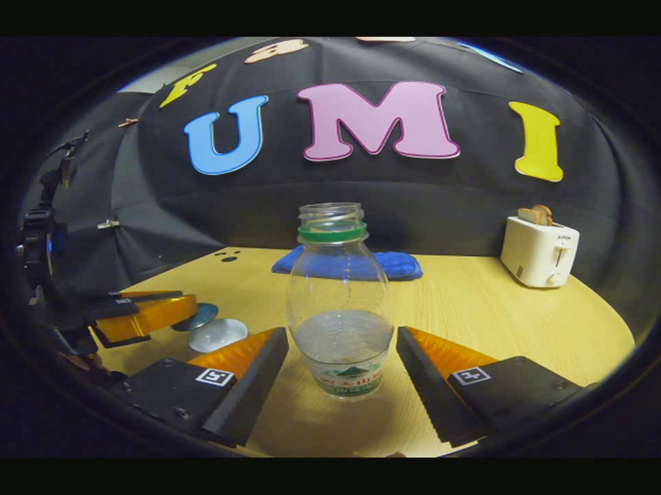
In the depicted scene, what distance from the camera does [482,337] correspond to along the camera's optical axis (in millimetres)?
238

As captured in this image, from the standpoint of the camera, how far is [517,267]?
1.210 ft

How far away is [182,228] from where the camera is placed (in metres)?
0.674

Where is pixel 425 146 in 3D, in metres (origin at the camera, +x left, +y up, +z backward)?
(-0.235, 0.290, -0.457)

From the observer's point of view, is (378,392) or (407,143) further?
(407,143)

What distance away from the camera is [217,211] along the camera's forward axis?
667mm

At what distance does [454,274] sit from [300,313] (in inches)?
18.31

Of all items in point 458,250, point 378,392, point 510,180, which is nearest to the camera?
point 378,392

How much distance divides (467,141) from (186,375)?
0.659 m

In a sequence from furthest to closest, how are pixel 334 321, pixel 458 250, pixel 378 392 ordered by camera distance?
1. pixel 458 250
2. pixel 378 392
3. pixel 334 321

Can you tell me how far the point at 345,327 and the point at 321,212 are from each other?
7.2 centimetres

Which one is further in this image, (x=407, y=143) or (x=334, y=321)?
(x=407, y=143)

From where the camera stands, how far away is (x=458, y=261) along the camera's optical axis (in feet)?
1.757

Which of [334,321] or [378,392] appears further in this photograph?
[378,392]

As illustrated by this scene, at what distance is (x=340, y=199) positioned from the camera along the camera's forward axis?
0.589 meters

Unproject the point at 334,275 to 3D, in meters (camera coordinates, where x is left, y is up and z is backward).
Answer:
(-0.002, -0.016, -0.112)

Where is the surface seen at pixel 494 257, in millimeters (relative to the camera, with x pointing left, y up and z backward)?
(-501, -31, -532)

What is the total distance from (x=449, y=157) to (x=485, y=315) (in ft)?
1.407

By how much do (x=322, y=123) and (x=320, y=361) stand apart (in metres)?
0.589

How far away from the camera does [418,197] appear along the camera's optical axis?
1.737 ft

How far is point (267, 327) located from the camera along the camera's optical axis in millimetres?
332

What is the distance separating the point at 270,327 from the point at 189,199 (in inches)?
23.57

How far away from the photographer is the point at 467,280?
1.395 ft
